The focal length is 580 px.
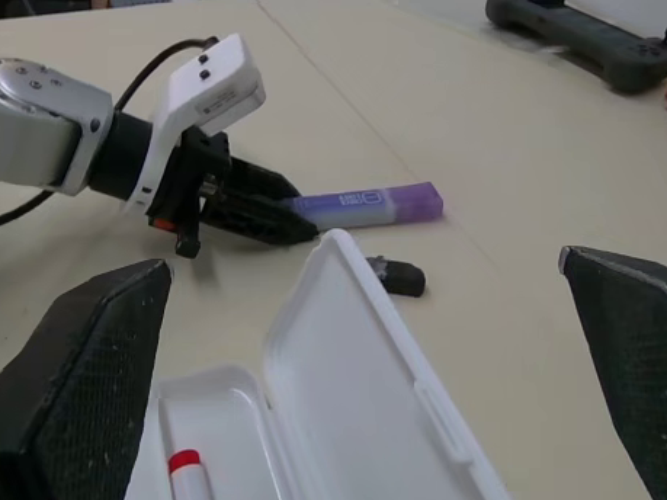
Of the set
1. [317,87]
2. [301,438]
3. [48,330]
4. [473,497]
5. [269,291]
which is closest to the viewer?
[48,330]

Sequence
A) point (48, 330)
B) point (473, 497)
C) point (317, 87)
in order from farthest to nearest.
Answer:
point (317, 87)
point (473, 497)
point (48, 330)

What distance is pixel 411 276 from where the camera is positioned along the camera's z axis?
1.103ft

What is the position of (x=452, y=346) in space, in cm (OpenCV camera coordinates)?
(6.5, 5.3, 32.2)

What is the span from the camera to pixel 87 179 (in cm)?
31.6

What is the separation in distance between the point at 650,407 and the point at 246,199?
0.283 meters

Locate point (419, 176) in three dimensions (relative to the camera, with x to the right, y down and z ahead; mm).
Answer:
(65, -56, 436)

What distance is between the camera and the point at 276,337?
278 mm

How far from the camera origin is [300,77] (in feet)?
1.774

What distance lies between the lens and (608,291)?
0.295ft

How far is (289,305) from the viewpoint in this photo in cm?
26.2

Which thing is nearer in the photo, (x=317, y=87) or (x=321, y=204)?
(x=321, y=204)

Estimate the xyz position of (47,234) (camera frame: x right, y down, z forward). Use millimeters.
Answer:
(-183, -10, 359)

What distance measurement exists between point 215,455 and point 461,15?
0.588 metres

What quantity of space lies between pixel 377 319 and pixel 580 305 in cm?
10.2

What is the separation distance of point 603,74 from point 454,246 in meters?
0.337

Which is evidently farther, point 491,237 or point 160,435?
point 491,237

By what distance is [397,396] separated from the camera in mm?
192

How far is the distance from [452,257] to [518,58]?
0.330 m

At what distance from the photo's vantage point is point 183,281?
1.125 feet

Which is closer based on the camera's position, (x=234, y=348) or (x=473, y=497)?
(x=473, y=497)

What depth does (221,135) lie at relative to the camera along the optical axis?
33.7cm

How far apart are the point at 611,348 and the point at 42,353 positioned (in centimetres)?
8.0
